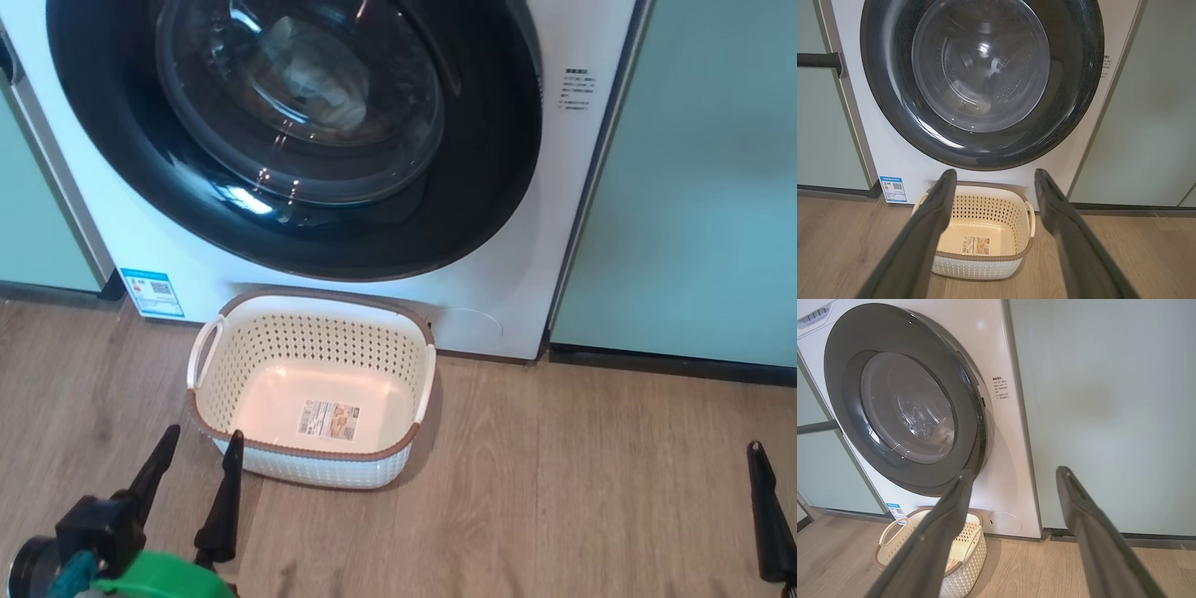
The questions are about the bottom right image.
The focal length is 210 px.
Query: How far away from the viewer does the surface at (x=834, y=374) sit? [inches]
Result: 19.8 inches
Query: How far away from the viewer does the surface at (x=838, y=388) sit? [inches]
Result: 20.7 inches
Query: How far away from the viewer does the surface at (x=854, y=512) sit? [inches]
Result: 39.5 inches
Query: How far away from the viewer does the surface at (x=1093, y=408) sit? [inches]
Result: 16.1 inches
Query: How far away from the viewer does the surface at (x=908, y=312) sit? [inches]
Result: 14.5 inches
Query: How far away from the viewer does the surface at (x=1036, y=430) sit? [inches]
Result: 18.0 inches
